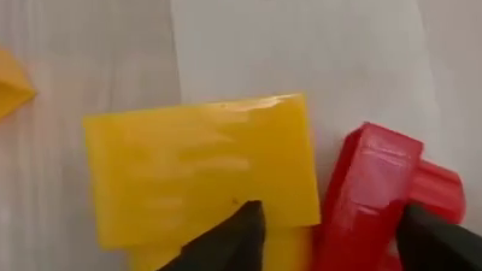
Treating the picture as a map oriented with north at the top, which is further south: the red block at (358, 242) or the yellow block at (201, 170)? -> The red block
Of the red block at (358, 242) and the yellow block at (201, 170), how many sit further right in the photo than the yellow block at (201, 170): none or one? -> One
Someone told to hand over the left one of the yellow block at (201, 170) and the red block at (358, 242), as seen in this photo, gives the yellow block at (201, 170). Was that wrong? -> No
If rows were numbered upward starting from the bottom edge, which of the red block at (358, 242) or the yellow block at (201, 170) would be in a lower-numbered row? -> The red block
